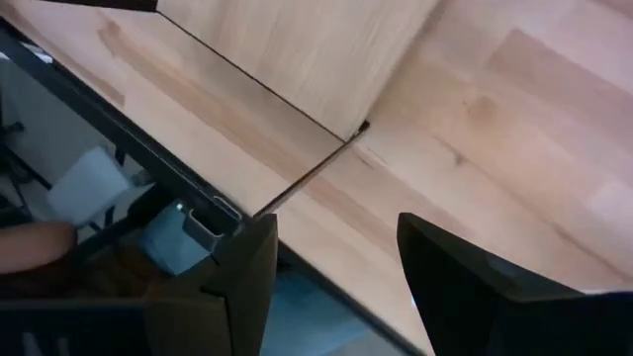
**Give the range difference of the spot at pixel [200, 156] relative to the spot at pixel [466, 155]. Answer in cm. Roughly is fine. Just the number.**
11

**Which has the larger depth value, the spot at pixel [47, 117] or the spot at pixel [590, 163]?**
spot at pixel [47, 117]

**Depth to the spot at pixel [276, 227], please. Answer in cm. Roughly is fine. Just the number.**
10

